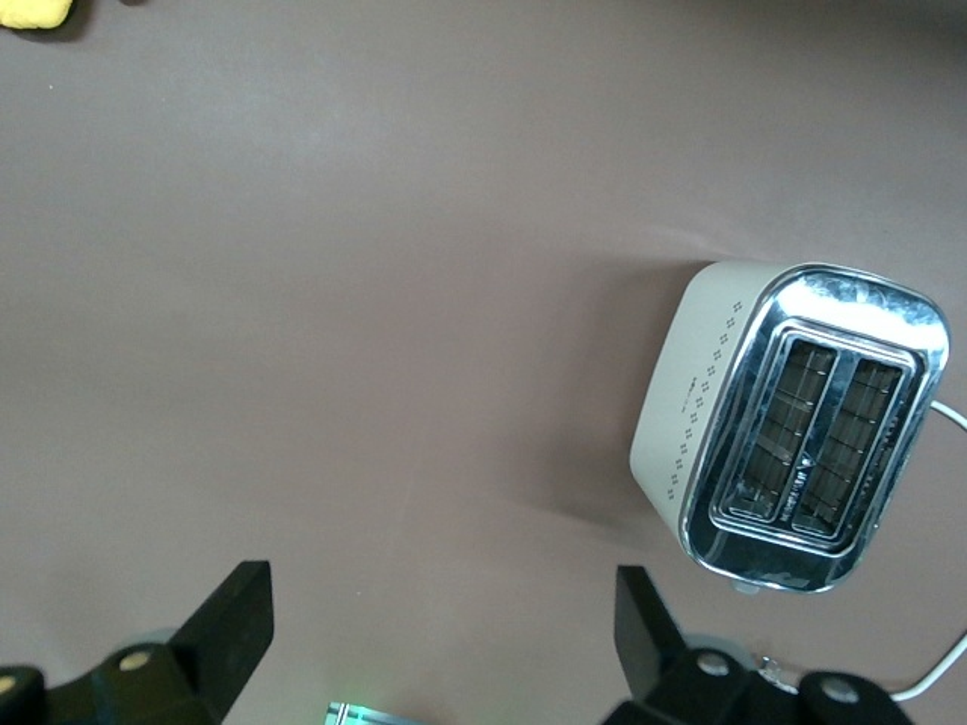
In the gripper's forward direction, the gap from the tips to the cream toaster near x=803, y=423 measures 27.7 centimeters.
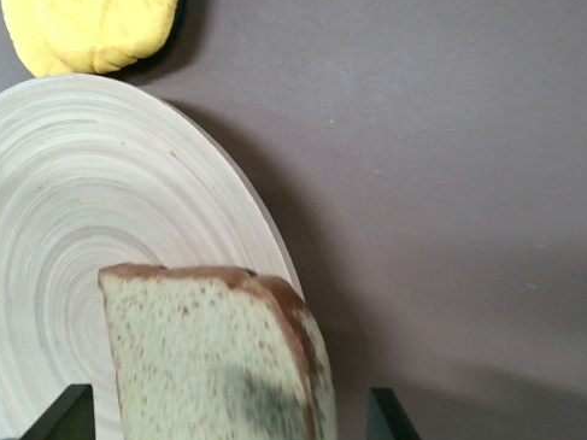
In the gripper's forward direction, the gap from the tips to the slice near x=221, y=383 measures 3.8 centimeters.
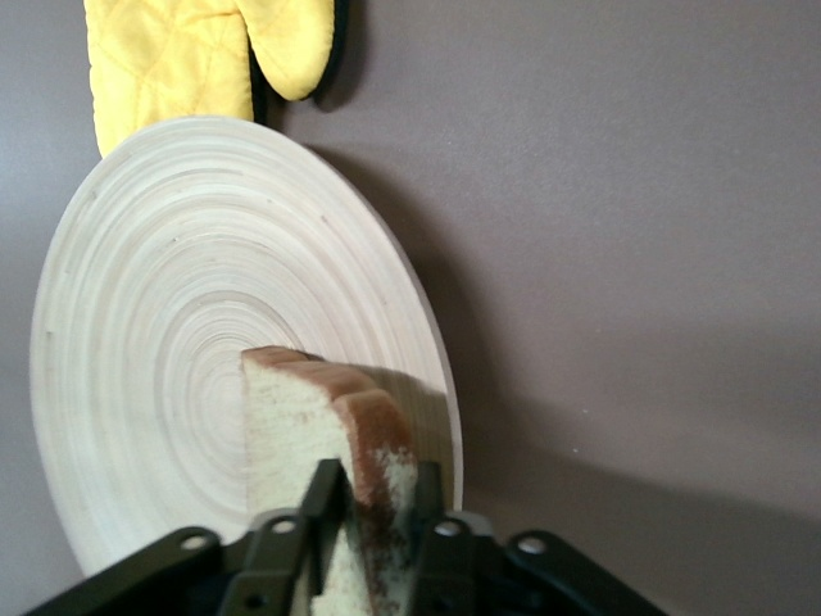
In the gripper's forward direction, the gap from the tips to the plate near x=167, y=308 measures 11.7 centimeters.
